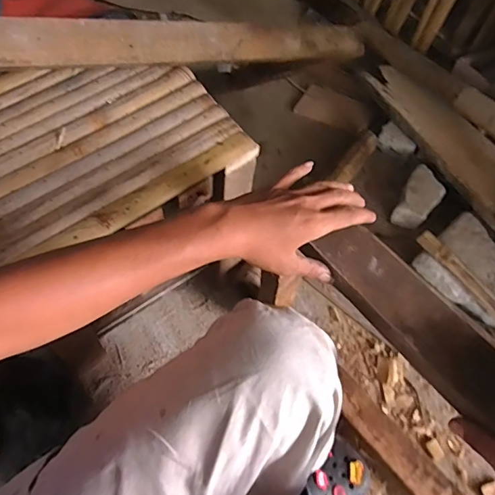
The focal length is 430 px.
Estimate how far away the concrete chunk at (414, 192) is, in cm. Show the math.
Edge pixels: (428, 168), (395, 225)
True size ≈ 15.3 cm
Apparent size = sqrt((428 - 395)^2 + (225 - 168)^2) = 66 px
Distance = focal length * true size / apparent size = 430 * 15.3 / 66 = 99.7 cm
